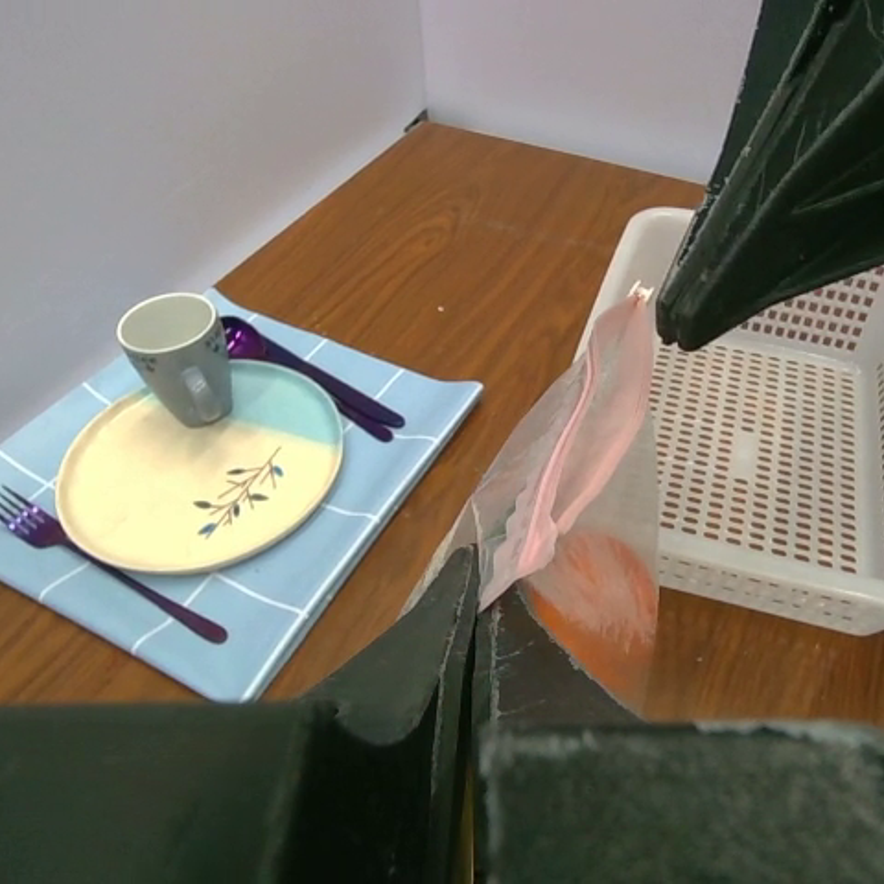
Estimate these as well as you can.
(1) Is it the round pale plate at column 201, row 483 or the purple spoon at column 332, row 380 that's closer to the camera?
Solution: The round pale plate.
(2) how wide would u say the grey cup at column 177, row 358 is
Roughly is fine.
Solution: Approx. 0.06 m.
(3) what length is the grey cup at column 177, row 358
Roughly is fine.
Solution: Approx. 0.10 m.
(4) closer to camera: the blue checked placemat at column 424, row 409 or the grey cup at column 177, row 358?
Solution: The grey cup.
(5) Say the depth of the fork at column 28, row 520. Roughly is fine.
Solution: Approx. 0.51 m.
